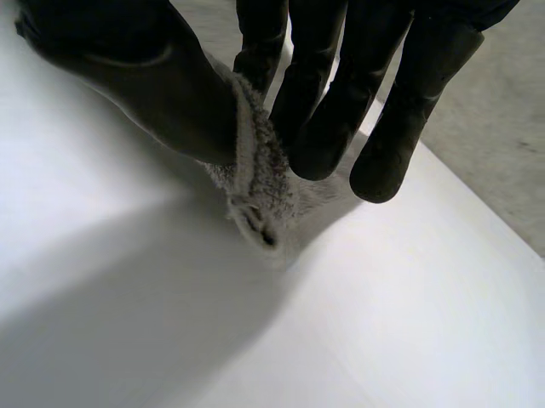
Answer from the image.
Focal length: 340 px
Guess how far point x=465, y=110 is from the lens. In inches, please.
Depth: 22.8in.
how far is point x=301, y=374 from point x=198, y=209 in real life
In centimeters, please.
The distance is about 10.5cm.
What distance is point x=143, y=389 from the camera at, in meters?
Approximately 0.127m.
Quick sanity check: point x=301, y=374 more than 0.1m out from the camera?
Yes.
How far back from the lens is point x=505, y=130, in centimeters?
About 55.7cm from the camera.
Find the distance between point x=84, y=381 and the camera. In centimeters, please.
Roughly 11.9cm from the viewpoint.
